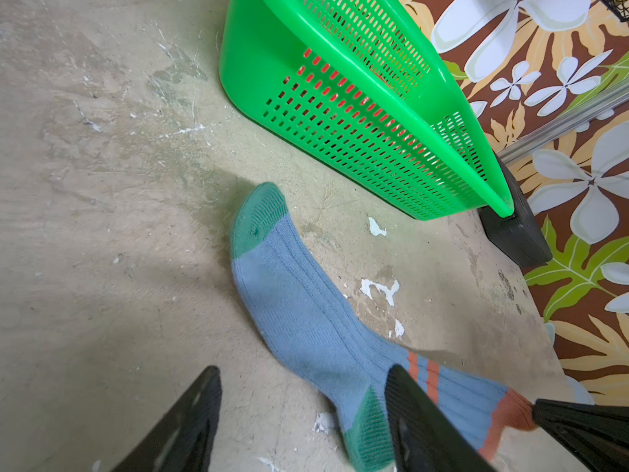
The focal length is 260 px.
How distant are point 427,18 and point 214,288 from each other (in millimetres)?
547

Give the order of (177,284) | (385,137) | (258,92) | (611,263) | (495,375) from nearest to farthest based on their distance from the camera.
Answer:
(177,284), (258,92), (385,137), (495,375), (611,263)

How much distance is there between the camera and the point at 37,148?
0.396 ft

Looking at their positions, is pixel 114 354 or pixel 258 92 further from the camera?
pixel 258 92

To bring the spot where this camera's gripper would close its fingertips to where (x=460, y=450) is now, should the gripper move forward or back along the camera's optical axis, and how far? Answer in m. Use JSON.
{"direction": "back", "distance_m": 0.034}

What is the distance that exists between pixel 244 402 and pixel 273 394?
1.8 centimetres

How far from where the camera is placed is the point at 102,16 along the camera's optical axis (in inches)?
6.67

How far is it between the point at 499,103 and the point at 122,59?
0.740 m

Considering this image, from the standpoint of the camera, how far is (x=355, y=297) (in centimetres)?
22.5

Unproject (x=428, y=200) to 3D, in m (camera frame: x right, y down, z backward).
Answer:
(0.127, -0.038, -0.299)

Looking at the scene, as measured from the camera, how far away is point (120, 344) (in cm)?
11.5

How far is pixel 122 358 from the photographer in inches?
4.47

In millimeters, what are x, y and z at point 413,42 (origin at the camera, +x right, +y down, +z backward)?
(140, -256, -374)

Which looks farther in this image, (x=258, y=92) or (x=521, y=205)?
(x=521, y=205)

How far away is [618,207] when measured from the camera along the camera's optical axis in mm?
583

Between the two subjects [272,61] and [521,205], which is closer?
[272,61]

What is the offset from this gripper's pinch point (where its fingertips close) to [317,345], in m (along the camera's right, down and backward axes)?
(0.004, 0.018, -0.077)

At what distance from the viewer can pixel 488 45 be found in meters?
0.504

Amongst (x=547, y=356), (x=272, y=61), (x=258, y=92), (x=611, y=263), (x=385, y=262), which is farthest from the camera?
(x=611, y=263)

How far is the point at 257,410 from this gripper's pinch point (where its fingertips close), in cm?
6.6

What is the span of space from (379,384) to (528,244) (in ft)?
1.747

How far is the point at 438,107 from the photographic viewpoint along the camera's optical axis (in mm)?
423

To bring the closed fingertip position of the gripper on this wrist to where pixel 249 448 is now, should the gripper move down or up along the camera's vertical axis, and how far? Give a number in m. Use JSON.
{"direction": "down", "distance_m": 0.050}

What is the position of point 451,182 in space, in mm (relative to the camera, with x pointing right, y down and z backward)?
(134, -49, -263)

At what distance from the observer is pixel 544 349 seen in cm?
51.2

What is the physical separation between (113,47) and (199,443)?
0.710 feet

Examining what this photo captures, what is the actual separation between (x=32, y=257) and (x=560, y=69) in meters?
0.848
